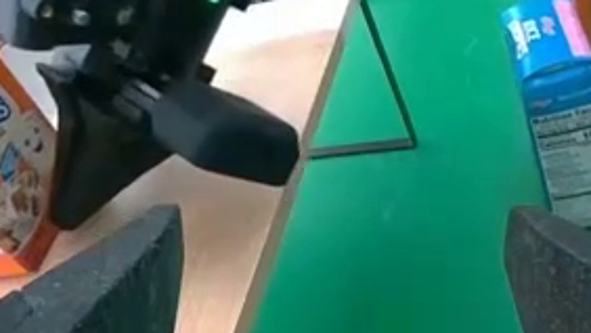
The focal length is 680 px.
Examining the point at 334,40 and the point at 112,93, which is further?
the point at 334,40

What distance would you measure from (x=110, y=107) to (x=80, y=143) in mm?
29

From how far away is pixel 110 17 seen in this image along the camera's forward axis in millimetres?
268

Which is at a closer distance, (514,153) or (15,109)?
(15,109)

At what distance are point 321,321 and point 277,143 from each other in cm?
19.2

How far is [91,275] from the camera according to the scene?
8.0cm

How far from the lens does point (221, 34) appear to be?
44.7cm

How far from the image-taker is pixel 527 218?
101mm

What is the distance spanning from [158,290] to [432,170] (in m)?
0.420

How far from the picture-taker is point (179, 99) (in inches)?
10.68

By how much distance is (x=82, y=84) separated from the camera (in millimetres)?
315

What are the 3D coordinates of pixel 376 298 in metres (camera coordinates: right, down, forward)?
(0.050, 0.082, 0.437)

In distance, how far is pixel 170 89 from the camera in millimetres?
277

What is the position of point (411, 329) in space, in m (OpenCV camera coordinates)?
(0.068, 0.096, 0.411)

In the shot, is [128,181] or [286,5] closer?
[128,181]

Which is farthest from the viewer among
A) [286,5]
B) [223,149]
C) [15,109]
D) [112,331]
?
[286,5]

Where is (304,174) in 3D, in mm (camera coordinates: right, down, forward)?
(7, 6, 545)

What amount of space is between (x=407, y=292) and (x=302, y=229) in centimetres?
10.3

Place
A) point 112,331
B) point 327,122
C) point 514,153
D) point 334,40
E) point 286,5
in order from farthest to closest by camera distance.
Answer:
point 327,122 → point 514,153 → point 286,5 → point 334,40 → point 112,331

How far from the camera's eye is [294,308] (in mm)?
456

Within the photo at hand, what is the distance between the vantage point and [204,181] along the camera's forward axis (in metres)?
0.342

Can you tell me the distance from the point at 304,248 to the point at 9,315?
16.71 inches

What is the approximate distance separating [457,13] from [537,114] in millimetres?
294
